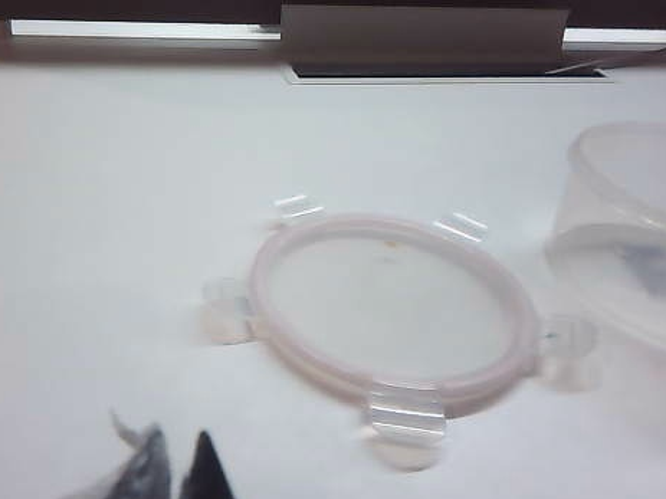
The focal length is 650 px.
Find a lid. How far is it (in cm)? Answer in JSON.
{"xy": [380, 304], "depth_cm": 37.0}
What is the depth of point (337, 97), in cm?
66.0
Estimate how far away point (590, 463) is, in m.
0.287
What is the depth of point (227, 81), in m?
0.681
